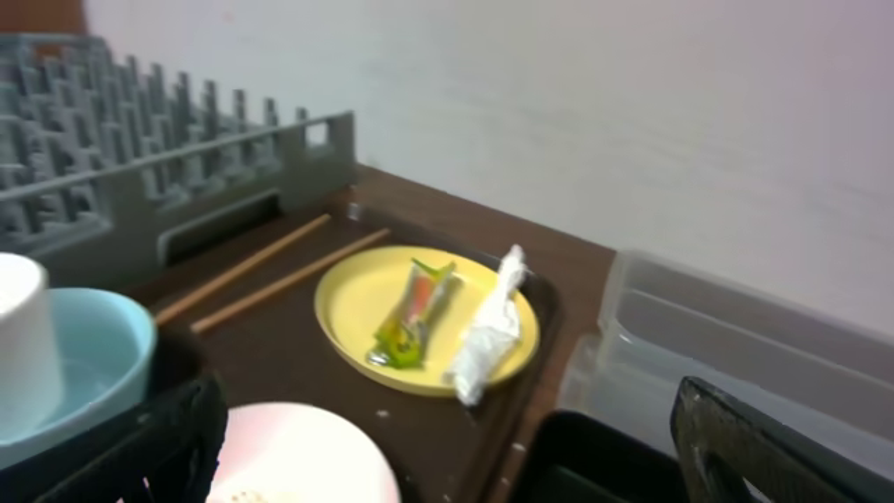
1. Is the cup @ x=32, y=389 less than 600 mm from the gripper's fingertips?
yes
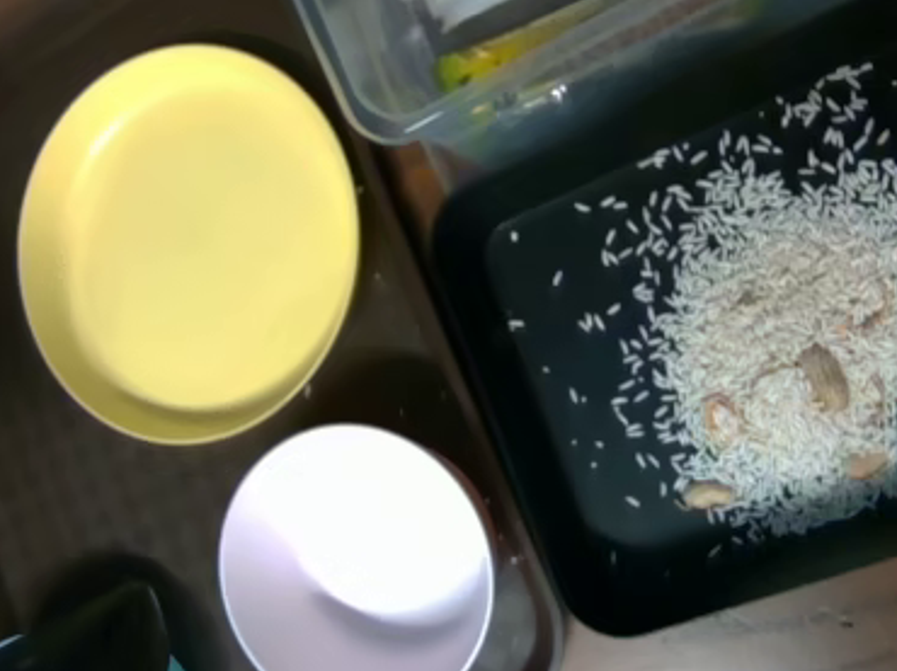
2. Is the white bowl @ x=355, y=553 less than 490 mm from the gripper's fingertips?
yes
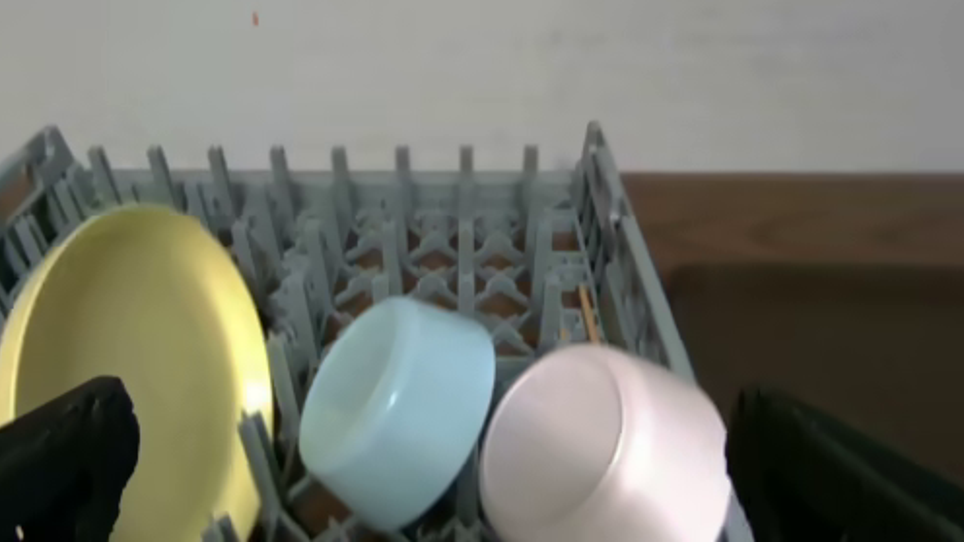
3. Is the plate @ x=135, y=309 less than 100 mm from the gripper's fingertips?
no
